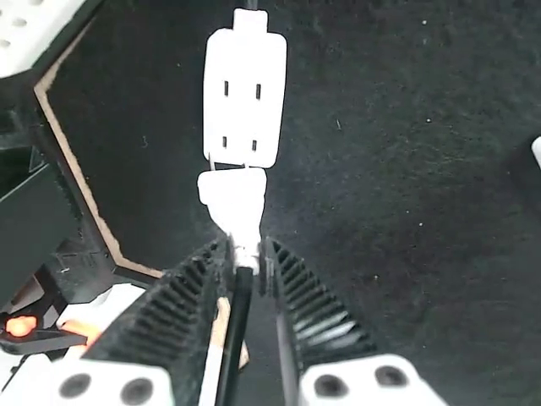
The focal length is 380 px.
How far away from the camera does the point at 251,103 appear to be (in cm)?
14.0

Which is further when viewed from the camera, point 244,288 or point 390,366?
point 244,288

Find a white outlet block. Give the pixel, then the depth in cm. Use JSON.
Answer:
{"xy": [244, 96], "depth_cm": 13.8}

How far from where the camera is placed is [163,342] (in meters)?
0.084

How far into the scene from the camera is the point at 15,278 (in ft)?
0.499

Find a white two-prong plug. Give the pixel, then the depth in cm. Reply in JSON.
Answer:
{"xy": [235, 196], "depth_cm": 12.9}

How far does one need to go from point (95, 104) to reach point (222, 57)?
0.064 metres

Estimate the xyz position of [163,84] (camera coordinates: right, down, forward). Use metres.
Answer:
(-0.041, -0.046, 0.155)

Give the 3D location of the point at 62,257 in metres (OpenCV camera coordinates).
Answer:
(-0.106, 0.031, 0.201)

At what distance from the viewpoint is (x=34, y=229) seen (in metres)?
0.163

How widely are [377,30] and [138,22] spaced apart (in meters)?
0.089

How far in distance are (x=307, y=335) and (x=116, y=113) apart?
0.411 ft

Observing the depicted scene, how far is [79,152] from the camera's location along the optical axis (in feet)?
0.571

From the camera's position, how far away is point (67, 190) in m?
0.181

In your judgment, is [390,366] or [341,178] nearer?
[390,366]

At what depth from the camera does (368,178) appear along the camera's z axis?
0.171 metres

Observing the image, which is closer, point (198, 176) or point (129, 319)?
point (129, 319)

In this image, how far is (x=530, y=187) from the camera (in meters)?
0.168

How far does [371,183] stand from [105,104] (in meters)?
0.120
